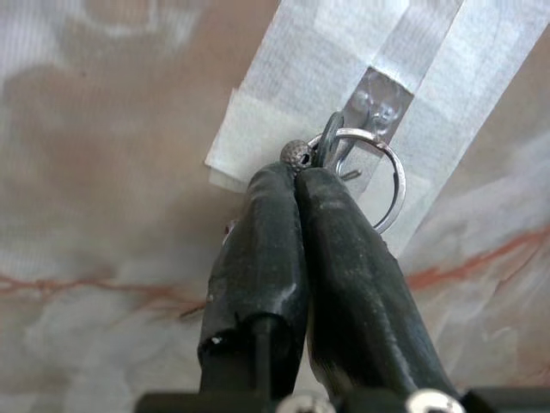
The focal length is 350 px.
Pixel [31, 153] or pixel [545, 227]: which one is farther away from the camera? pixel [545, 227]
Depth check: is pixel [5, 340] in front of pixel [364, 37] from the camera's point of view? True or false? False.
Does pixel [8, 351] or pixel [35, 199] sit farther from the camera? pixel [8, 351]
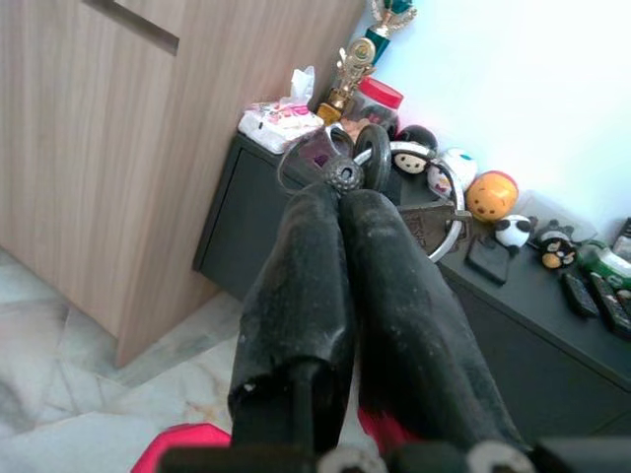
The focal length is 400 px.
Pixel [105, 264] or pixel [79, 118]: which one is farther away from the camera? pixel [105, 264]
Depth check: is pixel [422, 135] in front of pixel [254, 292] from the camera's point of view? True or false? False.
Does pixel [253, 168] or pixel [464, 52] sit farther from the camera? pixel [464, 52]
